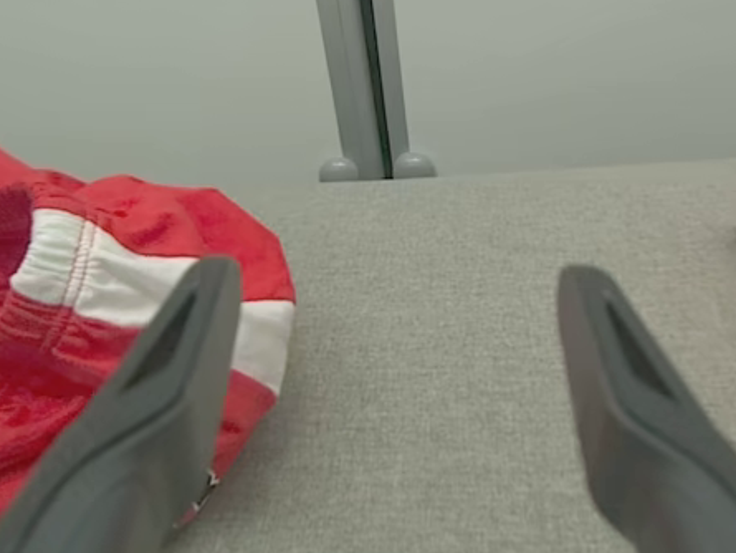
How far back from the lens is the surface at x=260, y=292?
approx. 25.4 cm
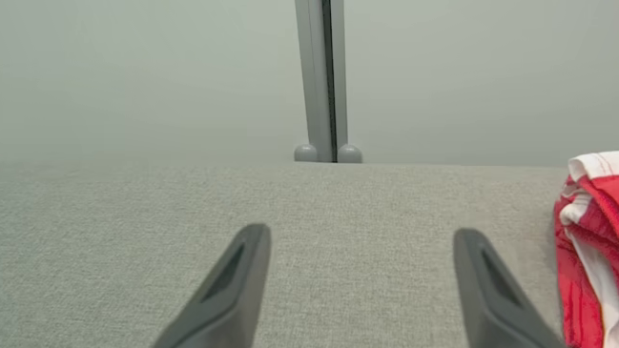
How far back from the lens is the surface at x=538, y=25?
approx. 60.2 cm
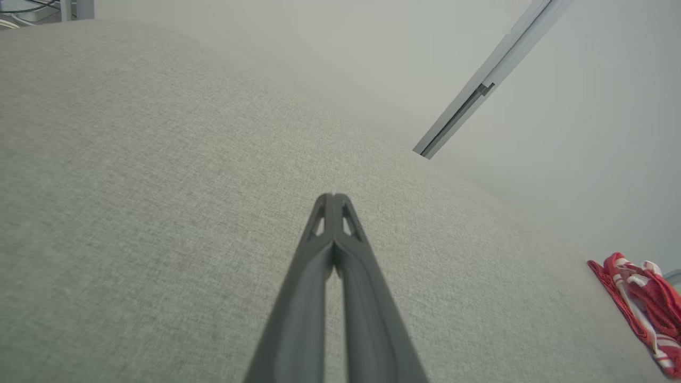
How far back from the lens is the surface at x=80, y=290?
approx. 12.2 cm
